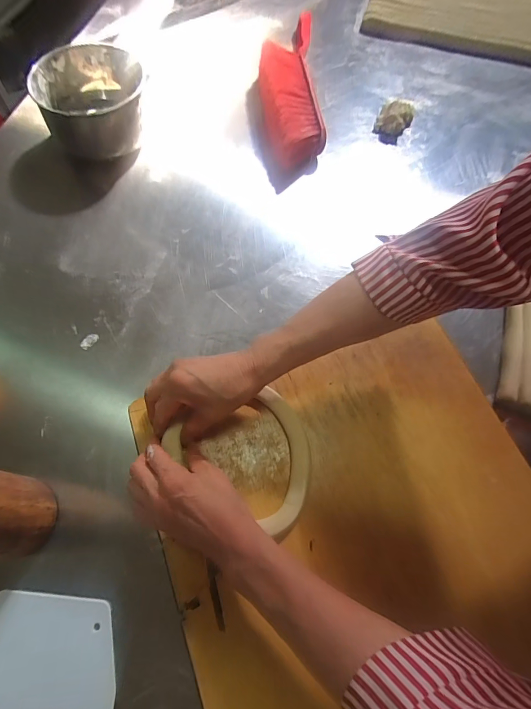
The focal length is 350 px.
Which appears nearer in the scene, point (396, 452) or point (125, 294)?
point (396, 452)

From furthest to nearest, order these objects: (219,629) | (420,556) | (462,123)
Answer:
(462,123), (420,556), (219,629)

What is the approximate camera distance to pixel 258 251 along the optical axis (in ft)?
1.697

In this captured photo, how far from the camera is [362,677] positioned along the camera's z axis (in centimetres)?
19.9

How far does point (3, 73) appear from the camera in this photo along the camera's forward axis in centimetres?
178.6

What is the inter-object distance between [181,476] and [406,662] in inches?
7.99

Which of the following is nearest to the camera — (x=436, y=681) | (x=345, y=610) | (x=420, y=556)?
(x=436, y=681)

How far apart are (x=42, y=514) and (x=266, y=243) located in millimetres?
440

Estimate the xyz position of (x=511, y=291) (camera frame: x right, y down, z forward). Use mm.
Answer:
(176, -42, 285)

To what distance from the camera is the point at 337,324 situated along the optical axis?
33.3cm

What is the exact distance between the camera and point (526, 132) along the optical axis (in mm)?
668

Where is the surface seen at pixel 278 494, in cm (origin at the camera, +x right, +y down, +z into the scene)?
(1.2, 15.3, 36.0)

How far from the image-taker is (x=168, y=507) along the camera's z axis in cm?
28.0

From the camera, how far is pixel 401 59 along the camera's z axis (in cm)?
76.4

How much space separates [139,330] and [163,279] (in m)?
0.084

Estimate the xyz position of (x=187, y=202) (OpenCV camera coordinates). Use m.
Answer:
(-0.126, -0.226, 0.556)

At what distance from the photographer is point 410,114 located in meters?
0.656

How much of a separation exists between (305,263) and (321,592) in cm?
40.0

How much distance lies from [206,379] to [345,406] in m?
0.178

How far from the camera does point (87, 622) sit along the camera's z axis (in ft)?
0.954

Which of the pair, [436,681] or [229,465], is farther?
[229,465]

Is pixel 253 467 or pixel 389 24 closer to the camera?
pixel 253 467

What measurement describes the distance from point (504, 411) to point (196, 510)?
15.31 inches
